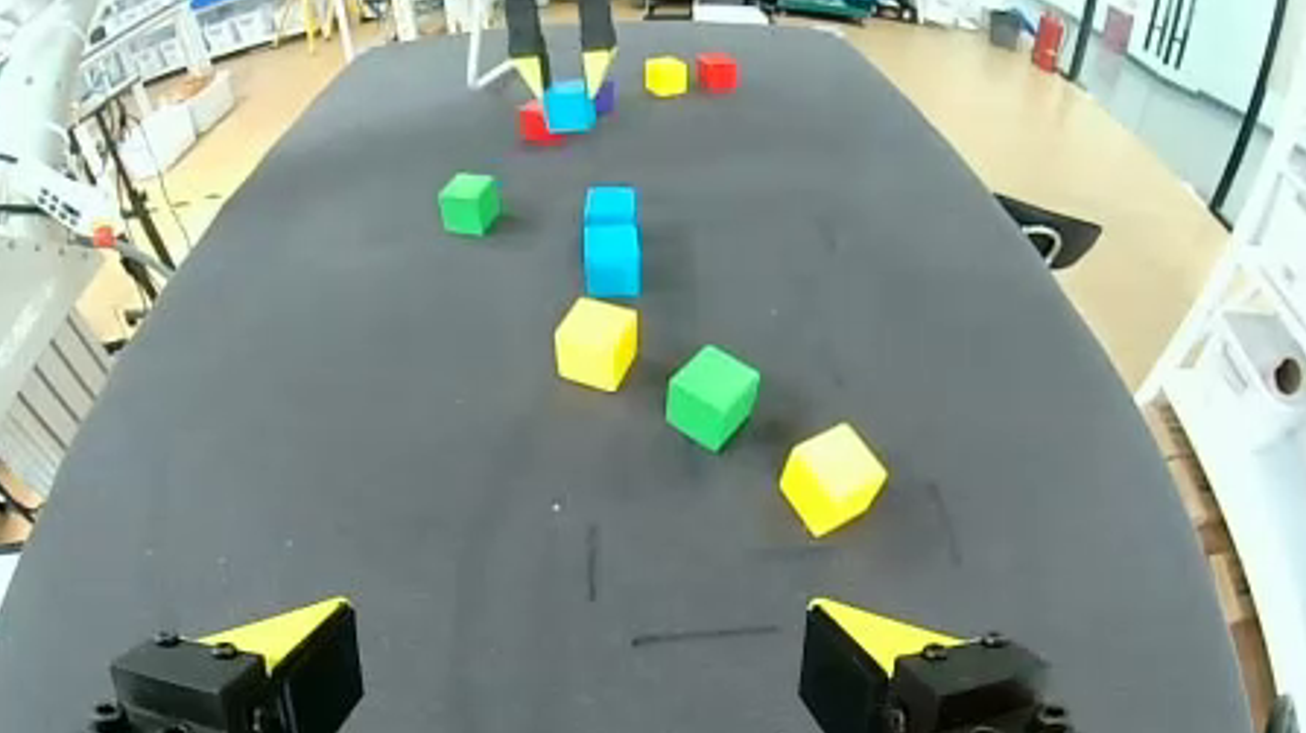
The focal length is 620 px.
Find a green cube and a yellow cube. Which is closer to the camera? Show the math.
Green cube: pixel (717, 386), depth: about 26.7 cm
Yellow cube: pixel (834, 474), depth: about 23.4 cm
Depths: 23.4 < 26.7
Closer: yellow cube
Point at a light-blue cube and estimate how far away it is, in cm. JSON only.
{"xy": [615, 246], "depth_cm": 33.7}
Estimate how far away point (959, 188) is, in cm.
44.1
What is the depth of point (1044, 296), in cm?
35.0
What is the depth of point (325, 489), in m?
0.272
